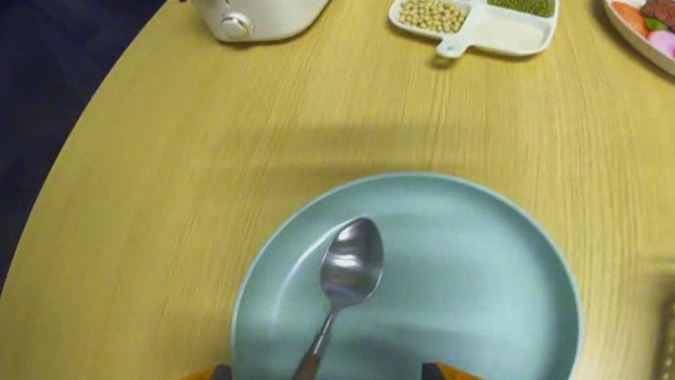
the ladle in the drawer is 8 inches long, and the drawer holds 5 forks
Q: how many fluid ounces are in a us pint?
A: there are 16 us fluid ounces in a us pint.
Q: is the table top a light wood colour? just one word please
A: yes
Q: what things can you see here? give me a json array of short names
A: ["plate", "spoon", "table", "divided white dish", "white appliance", "bowl of food"]
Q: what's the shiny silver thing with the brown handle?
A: a spoon
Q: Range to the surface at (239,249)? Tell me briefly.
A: Roughly 286 mm.
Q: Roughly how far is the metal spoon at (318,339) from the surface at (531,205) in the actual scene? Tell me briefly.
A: About 171 mm.
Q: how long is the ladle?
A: 8 inches
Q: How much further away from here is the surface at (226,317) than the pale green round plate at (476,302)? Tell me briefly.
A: Roughly 38 mm farther from the camera.
